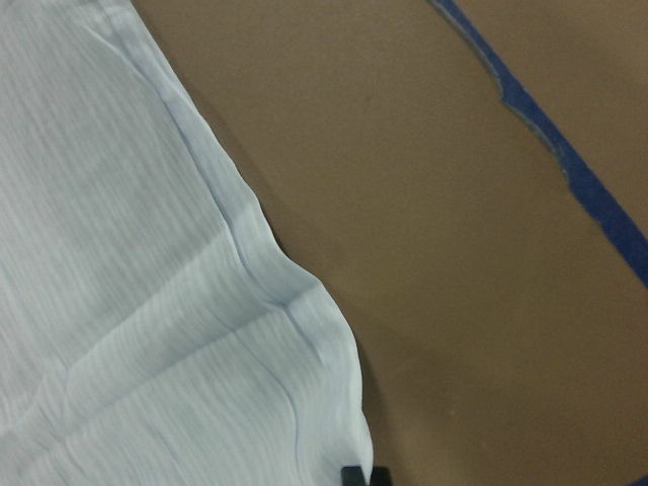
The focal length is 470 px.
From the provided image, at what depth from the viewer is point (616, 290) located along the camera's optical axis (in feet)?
0.54

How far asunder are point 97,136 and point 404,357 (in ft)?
0.57

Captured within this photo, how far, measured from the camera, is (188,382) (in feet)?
0.68

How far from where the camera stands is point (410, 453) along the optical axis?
18.3 centimetres

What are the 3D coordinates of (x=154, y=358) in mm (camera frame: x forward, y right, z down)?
(214, -78, 54)

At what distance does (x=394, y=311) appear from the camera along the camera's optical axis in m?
0.19

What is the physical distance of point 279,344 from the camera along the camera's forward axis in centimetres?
19.7

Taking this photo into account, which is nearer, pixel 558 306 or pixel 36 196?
pixel 558 306

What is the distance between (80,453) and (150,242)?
10.6 cm

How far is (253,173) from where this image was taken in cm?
20.4

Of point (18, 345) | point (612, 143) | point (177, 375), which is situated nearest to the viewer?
point (612, 143)

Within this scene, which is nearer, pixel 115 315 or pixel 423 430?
pixel 423 430

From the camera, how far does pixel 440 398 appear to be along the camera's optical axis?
181 mm

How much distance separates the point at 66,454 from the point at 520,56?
0.27 meters

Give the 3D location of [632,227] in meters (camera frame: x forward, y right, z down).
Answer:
(0.165, 0.108, -0.005)

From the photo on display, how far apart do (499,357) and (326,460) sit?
7.6cm

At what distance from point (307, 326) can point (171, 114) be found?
0.11 metres

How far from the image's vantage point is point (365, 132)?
0.19 meters

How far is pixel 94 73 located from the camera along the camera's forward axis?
22.6 cm

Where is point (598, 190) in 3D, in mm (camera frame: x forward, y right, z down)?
(168, 98, -18)

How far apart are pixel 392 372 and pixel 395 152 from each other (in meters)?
0.09

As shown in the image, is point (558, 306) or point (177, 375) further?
point (177, 375)

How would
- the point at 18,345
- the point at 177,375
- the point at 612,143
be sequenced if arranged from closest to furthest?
the point at 612,143
the point at 177,375
the point at 18,345
